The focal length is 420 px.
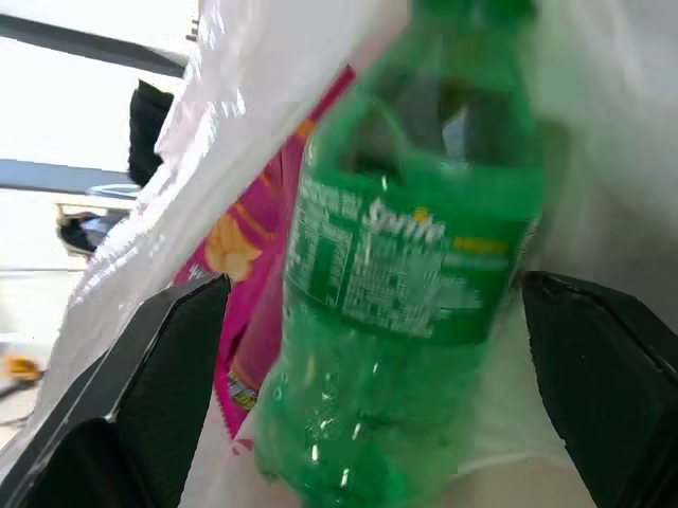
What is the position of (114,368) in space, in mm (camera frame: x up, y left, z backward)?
(-18, 33, -64)

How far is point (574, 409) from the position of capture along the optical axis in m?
0.080

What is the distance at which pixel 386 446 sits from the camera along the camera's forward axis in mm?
101

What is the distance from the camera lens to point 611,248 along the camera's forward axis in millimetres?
94

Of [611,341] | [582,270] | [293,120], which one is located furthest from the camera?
[293,120]

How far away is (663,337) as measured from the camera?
0.213ft

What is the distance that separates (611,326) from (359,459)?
0.214ft

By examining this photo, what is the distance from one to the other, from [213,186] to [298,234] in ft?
0.276

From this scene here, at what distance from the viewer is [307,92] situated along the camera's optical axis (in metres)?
0.146

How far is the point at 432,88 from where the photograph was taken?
86 mm

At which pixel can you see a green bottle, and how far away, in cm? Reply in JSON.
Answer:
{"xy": [408, 286], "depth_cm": 8.4}

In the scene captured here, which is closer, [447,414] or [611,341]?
[611,341]

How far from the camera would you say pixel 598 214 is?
0.093 meters

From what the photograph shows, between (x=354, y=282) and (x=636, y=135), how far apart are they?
2.52 inches

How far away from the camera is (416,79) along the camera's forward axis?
9.0 centimetres

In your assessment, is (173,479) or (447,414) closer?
(173,479)

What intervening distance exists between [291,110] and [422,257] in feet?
0.304

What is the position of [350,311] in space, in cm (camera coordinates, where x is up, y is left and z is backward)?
(-1.3, -0.4, -9.1)

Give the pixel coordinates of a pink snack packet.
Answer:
(248,316)
